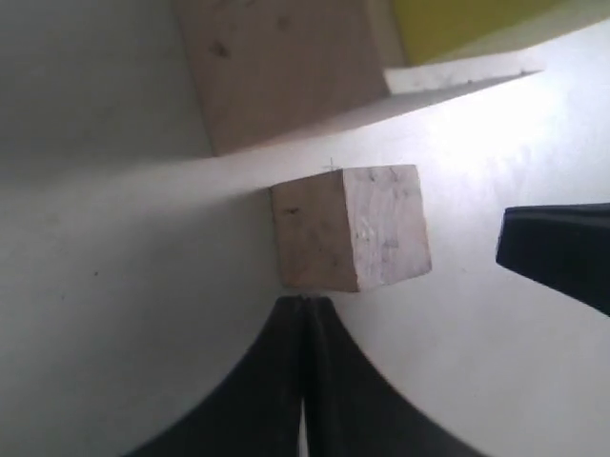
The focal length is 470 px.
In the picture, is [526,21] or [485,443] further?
[485,443]

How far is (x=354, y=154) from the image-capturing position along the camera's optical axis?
0.675 feet

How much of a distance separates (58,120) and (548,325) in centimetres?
30.0

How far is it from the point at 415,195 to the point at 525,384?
0.183 meters

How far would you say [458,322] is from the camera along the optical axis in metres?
0.243

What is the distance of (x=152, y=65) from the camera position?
0.152 meters

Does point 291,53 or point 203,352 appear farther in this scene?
point 203,352

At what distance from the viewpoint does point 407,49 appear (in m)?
0.106

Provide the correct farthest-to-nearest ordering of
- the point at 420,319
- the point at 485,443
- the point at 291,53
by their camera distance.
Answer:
the point at 485,443 > the point at 420,319 > the point at 291,53

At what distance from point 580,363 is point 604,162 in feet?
0.543

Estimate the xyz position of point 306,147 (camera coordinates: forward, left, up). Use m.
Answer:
(0.189, -0.001, 0.024)

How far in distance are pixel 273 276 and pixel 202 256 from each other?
0.097 ft

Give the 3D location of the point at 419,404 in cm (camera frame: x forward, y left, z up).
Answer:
(21.9, -5.4, -9.1)

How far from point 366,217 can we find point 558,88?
0.882 feet

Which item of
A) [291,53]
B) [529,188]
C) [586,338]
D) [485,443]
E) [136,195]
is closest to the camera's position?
[291,53]

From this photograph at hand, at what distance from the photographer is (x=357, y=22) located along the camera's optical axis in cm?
10.4

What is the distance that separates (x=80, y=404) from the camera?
0.426 ft

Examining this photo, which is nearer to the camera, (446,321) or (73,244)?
(73,244)

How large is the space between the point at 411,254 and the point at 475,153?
13.0cm

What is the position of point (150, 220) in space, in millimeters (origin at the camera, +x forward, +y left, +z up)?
(146, 48, -4)

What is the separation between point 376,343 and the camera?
0.204m

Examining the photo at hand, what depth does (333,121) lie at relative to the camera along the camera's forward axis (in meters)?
0.133

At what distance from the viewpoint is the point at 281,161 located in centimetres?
18.0
